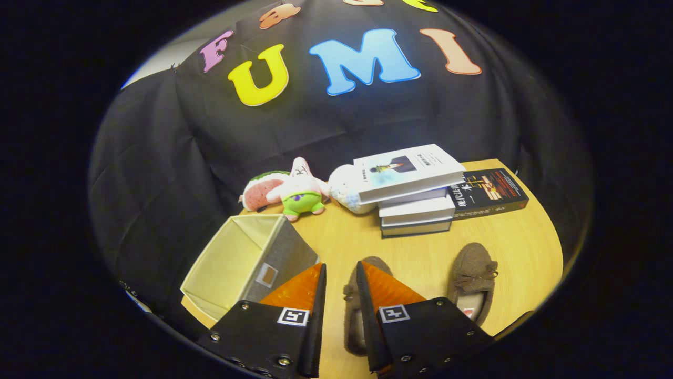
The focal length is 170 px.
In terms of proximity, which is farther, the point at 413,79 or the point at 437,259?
the point at 413,79

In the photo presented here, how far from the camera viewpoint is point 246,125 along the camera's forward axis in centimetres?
67.5

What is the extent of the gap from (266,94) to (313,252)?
2.397 feet

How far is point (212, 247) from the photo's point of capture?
0.304m

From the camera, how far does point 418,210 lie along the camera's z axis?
34.4 centimetres

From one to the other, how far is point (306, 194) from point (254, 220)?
8.05 inches

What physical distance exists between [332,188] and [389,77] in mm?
502

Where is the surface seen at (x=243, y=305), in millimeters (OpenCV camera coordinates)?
(-51, 65, 61)

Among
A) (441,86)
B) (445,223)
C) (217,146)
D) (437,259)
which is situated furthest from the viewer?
(217,146)

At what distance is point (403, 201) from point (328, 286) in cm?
27.7

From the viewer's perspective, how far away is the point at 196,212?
0.783 meters

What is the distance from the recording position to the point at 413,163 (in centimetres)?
38.7

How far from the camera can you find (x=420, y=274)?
288mm

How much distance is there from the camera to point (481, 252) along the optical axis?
213 mm

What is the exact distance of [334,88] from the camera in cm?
52.4

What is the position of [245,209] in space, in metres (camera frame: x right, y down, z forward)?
(-0.482, 0.078, 0.771)
